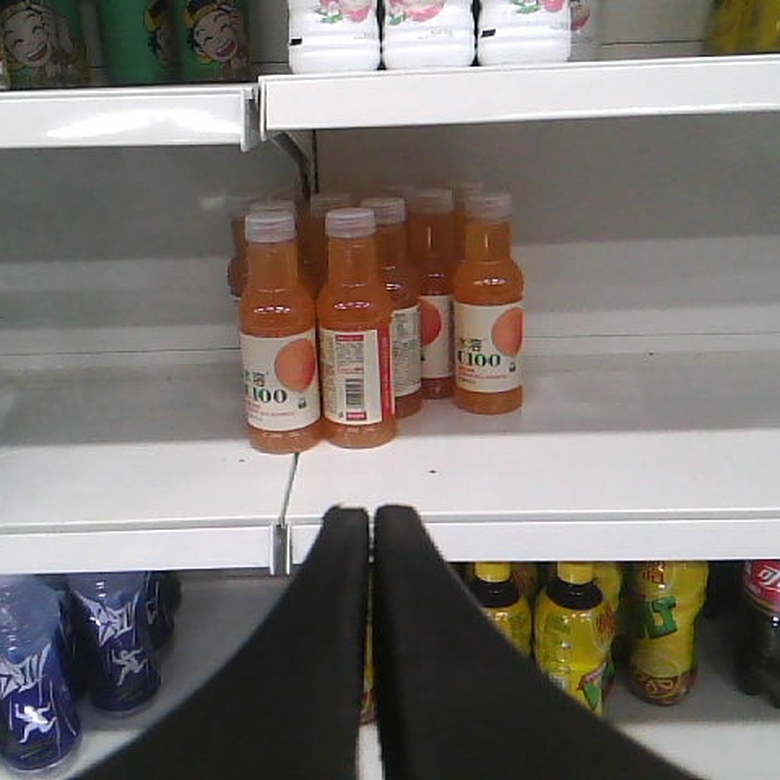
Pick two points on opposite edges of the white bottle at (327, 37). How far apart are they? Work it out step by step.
Real span ~ 6.1 cm
Edges: (290, 37), (379, 37)
Apparent span = 379 - 290 = 89 px
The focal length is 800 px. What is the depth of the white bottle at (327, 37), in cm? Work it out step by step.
Depth = focal length * real span / apparent span = 800 * 6.1 / 89 = 54.8 cm
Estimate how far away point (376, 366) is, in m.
0.658
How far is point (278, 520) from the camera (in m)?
0.582
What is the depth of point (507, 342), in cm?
71.6
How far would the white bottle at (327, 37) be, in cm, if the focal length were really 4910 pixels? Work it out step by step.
Depth = focal length * real span / apparent span = 4910 * 6.1 / 89 = 336.5 cm
